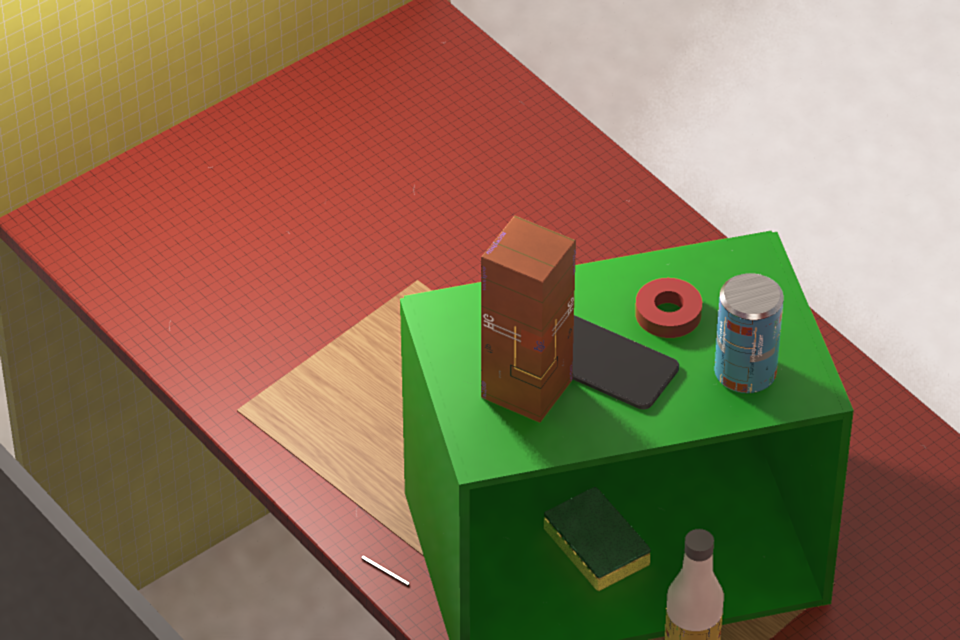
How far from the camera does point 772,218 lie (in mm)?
5541

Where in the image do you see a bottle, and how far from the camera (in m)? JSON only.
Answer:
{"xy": [695, 594], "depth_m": 3.738}

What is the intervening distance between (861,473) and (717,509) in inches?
7.20

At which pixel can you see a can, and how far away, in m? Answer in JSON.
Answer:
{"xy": [748, 333], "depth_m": 3.646}

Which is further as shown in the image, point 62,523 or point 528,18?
point 528,18

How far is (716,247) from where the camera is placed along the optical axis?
3.865 m

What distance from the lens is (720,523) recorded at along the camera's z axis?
400.5 cm

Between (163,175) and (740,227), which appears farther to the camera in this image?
(740,227)

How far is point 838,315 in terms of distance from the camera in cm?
539.8

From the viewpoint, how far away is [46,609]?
395.2 centimetres

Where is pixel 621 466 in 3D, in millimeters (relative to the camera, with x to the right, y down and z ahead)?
(163, 169, 4064)

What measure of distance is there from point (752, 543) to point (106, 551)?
125.5 cm

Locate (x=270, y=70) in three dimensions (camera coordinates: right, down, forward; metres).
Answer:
(-0.269, -0.321, 4.529)

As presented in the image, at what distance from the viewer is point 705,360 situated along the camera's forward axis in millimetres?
3751

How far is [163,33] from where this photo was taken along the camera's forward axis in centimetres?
435.2

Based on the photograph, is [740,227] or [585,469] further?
[740,227]

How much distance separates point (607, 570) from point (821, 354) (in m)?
0.368

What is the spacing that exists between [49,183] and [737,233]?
1476 mm

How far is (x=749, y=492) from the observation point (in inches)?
158.92
